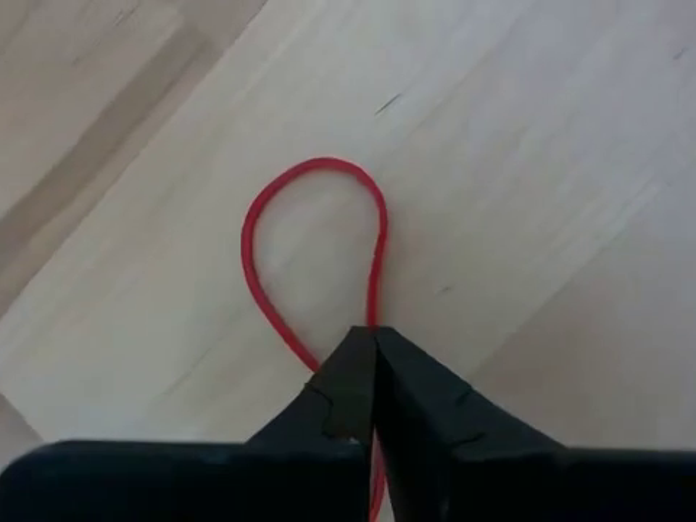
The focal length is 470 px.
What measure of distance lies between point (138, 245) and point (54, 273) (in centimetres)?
2.3

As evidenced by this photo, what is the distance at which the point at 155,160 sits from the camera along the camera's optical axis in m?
0.104

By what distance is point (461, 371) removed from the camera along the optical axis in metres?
0.101

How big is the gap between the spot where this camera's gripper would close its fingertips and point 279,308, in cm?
2.1

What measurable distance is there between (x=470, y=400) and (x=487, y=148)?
0.052 m

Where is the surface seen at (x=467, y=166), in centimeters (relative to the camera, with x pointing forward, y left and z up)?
(9.9, -2.4, 2.0)

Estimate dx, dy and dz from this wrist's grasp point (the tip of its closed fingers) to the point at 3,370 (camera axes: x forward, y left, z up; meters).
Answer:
(0.000, 0.088, -0.007)

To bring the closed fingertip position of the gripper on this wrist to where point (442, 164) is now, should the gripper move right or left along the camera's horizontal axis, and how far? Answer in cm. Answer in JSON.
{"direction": "right", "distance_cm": 1.7}

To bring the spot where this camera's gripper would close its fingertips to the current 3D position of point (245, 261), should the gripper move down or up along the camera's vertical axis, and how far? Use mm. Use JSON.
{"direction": "up", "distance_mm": 20}

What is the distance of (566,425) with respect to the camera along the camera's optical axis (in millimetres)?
100

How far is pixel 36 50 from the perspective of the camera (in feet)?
0.345

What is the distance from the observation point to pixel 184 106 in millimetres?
103

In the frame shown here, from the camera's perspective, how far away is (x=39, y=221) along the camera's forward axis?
0.107m

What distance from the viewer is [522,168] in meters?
0.098

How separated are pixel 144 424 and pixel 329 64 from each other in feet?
0.303

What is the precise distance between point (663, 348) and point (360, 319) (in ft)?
0.199

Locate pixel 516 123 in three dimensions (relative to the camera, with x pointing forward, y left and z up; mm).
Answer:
(98, -34, 28)

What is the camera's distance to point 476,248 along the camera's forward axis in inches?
3.92

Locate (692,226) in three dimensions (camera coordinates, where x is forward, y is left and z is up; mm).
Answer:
(96, -67, 7)

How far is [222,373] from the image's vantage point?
10.5cm

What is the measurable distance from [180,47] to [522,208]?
8.2 cm

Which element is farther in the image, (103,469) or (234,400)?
(234,400)

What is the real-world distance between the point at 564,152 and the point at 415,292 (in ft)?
0.134

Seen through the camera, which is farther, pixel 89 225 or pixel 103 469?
pixel 89 225
